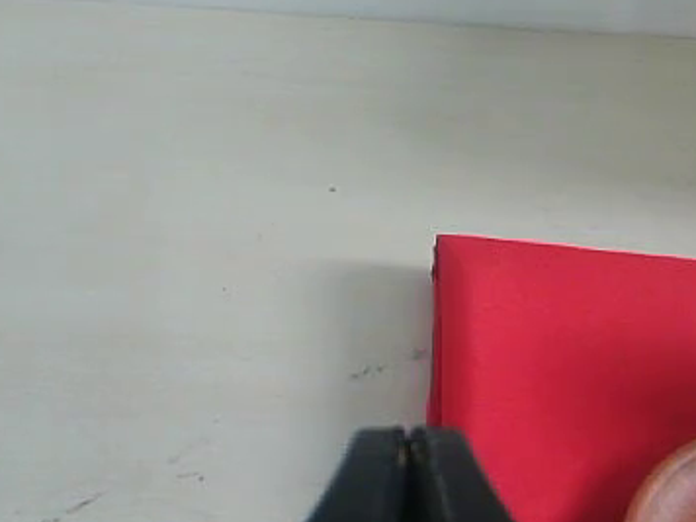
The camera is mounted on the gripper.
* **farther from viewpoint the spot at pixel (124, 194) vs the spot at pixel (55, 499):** The spot at pixel (124, 194).
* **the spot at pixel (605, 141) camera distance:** 53.8 centimeters.
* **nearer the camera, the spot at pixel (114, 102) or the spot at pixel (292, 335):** The spot at pixel (292, 335).
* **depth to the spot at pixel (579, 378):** 36.3 centimeters.
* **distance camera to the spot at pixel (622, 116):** 56.2 centimeters.
